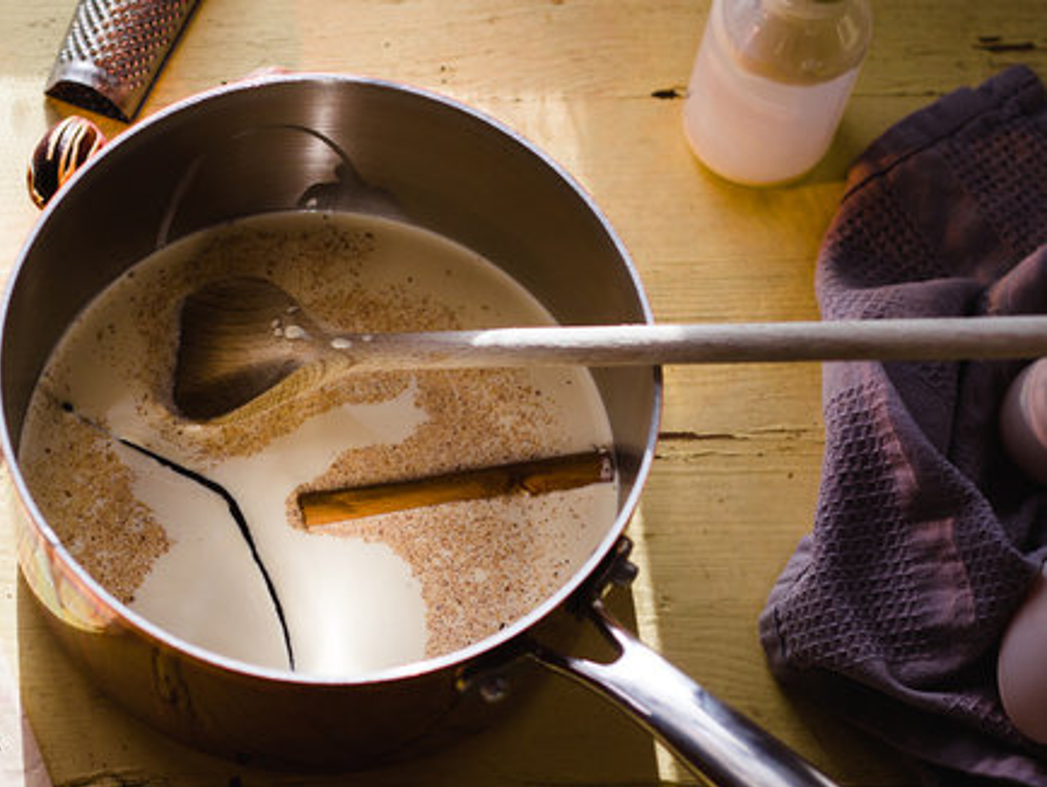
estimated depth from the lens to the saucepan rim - 0.47 m.
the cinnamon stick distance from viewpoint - 0.58 m.
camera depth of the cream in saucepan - 0.59 m.
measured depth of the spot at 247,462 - 0.58 m.
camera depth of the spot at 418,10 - 0.64 m.
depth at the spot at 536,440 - 0.60 m.
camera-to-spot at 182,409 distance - 0.58 m.
